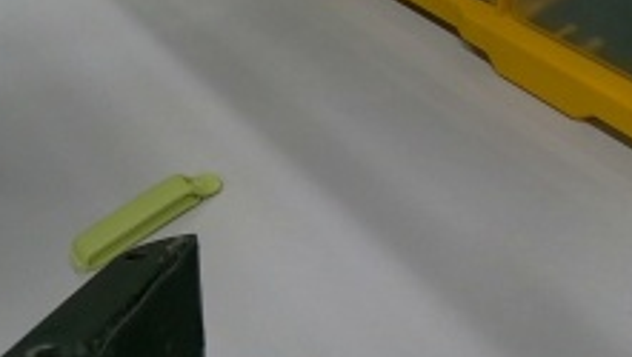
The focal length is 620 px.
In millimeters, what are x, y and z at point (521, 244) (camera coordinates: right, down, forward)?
(81, 26, 238)

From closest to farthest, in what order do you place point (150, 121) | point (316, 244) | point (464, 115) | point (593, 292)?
point (593, 292) → point (316, 244) → point (464, 115) → point (150, 121)

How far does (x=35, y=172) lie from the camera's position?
1.010ft

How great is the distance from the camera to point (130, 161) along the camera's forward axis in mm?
305

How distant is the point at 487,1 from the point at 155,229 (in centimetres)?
19.5

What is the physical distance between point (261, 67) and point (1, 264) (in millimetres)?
157

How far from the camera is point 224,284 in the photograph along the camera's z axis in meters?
0.25

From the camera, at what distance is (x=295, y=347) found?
22.2 centimetres

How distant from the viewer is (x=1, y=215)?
0.29 meters

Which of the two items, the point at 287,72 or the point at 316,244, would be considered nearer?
the point at 316,244

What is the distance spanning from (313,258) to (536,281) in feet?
0.29

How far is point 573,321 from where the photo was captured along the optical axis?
8.34 inches

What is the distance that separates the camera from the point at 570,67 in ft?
0.90

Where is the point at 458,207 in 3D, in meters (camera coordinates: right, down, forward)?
(0.060, 0.012, 0.256)

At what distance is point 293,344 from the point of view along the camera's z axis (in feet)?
0.73

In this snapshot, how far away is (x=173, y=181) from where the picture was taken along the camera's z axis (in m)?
0.28

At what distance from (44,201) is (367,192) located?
147 mm

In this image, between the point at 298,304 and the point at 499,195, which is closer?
the point at 298,304

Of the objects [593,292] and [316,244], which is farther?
[316,244]

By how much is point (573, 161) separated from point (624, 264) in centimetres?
5.7

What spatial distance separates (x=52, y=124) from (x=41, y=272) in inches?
3.82

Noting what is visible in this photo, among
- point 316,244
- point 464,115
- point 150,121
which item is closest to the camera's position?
point 316,244

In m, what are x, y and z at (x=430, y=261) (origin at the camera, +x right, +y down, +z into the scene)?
(0.045, 0.033, 0.240)
